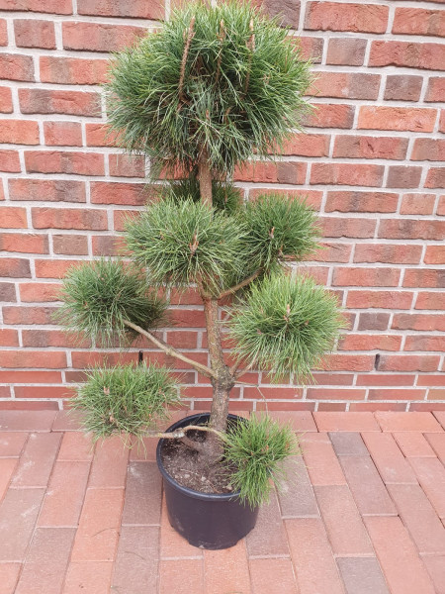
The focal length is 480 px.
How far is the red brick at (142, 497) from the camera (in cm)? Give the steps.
Edge pixels: (145, 461), (140, 525)
Actual span ≈ 22.5 cm
Span in pixels = √((145 - 140)² + (525 - 461)²) = 64 px
Depth = focal length · actual span / span in pixels = 480 · 22.5 / 64 = 168.8 cm
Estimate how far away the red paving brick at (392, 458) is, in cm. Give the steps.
Edge pixels: (362, 432), (416, 483)
Actual span ≈ 29.3 cm
Span in pixels = √((416 - 362)² + (483 - 432)²) = 74 px
Depth = focal length · actual span / span in pixels = 480 · 29.3 / 74 = 190.1 cm
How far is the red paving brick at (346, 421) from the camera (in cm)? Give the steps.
Edge pixels: (315, 422), (377, 422)
Actual span ≈ 27.2 cm
Span in pixels = 377 - 315 = 62 px
Depth = focal length · actual span / span in pixels = 480 · 27.2 / 62 = 210.6 cm
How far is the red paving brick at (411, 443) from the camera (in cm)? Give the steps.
Edge pixels: (392, 432), (435, 457)
Actual span ≈ 20.2 cm
Span in pixels = √((435 - 392)² + (457 - 432)²) = 50 px
Depth = focal length · actual span / span in pixels = 480 · 20.2 / 50 = 193.9 cm
